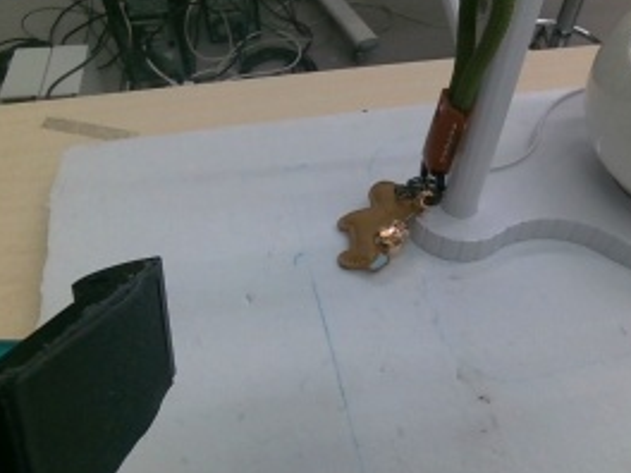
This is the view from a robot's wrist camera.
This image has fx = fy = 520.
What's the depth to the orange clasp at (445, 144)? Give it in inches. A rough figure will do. 9 inches.
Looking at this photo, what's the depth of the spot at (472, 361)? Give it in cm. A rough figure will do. 23 centimetres.
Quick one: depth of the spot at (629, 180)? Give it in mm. 259 millimetres.
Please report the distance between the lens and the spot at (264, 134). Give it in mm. 340 millimetres.
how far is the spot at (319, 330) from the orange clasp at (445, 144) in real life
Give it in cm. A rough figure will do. 10 centimetres.
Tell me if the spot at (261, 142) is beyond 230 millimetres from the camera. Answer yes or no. Yes.
